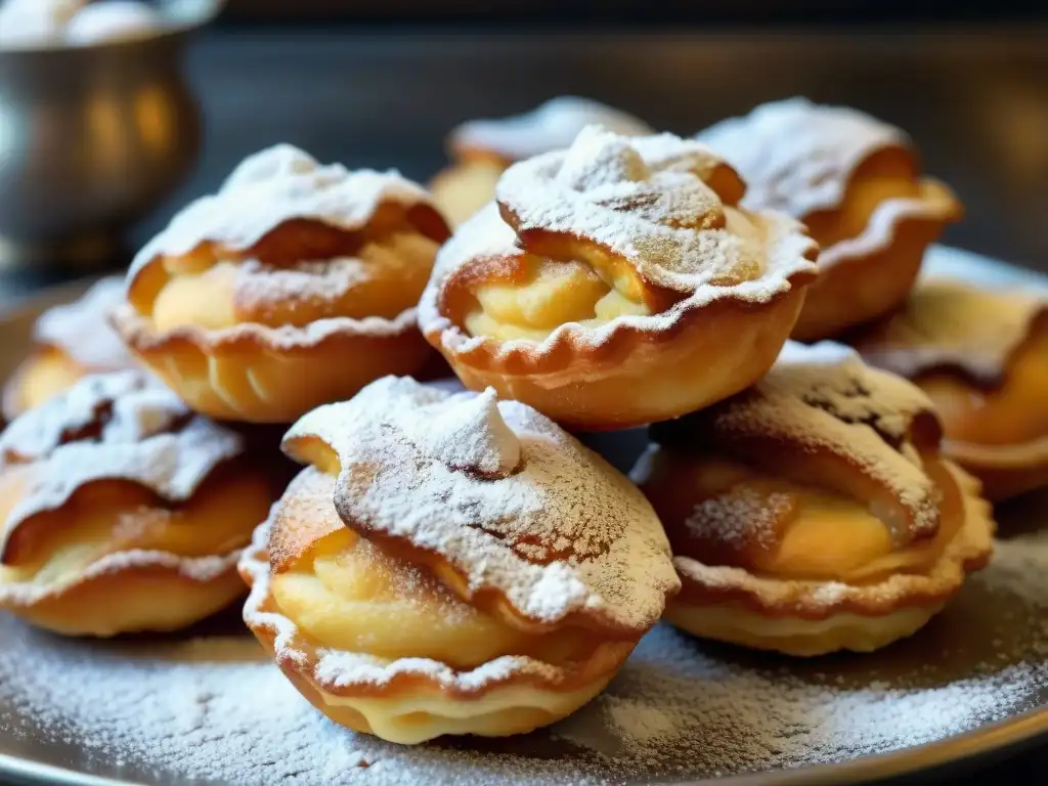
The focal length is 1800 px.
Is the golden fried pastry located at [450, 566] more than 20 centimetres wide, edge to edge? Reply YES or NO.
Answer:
NO
